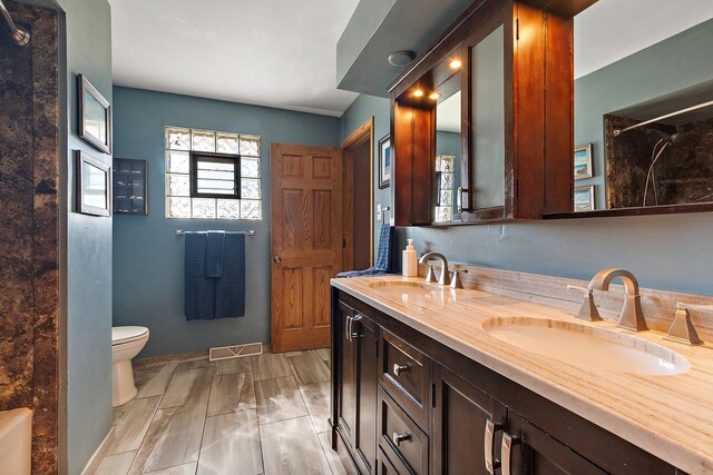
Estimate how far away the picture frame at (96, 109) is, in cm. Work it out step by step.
Edge pixels: (78, 74), (110, 154)
Physical size ≈ 41.7 cm
Size in pixels = √((110 − 78)² + (154 − 74)²) = 86 px
Focal length ≈ 320 px
Distance = focal length × physical size ÷ size in pixels = 320 × 41.7 ÷ 86 = 155.2 cm
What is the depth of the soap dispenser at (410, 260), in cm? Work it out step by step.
Edge pixels: (410, 238), (410, 277)
Physical size ≈ 22.8 cm
Size in pixels = 277 − 238 = 39 px
Distance = focal length × physical size ÷ size in pixels = 320 × 22.8 ÷ 39 = 187.1 cm
